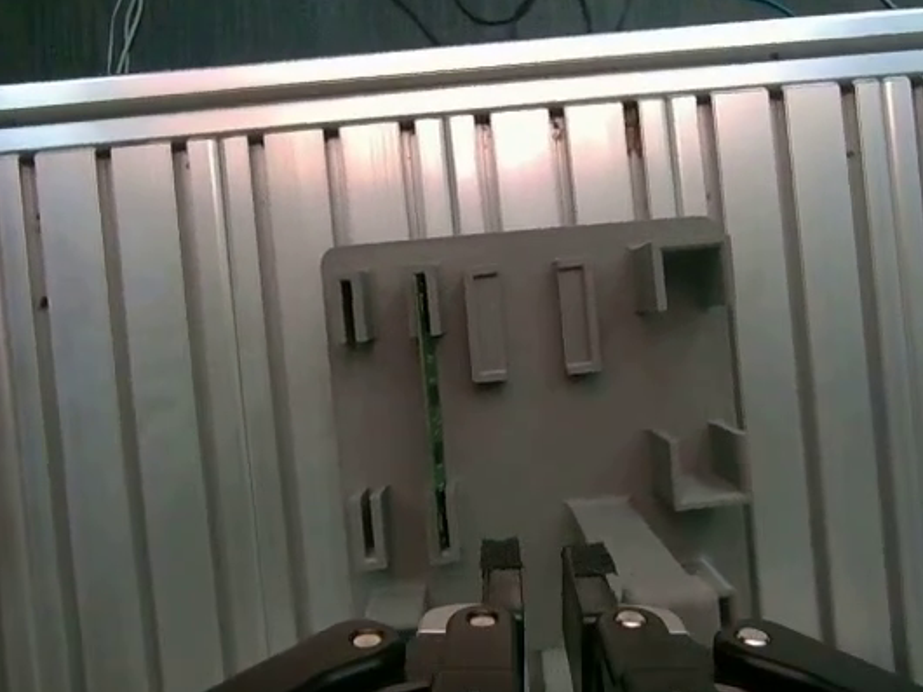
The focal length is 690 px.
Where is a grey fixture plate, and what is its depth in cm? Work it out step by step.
Location: (584, 352)
Edge pixels: (522, 233), (558, 639)
Span in pixels = √((558 − 522)² + (639 − 233)²) = 408 px
Actual span ≈ 21.2 cm
Depth = focal length × actual span / span in pixels = 690 × 21.2 / 408 = 35.9 cm
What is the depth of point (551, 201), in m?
0.365
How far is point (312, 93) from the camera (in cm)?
36.7
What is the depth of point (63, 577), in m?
0.356
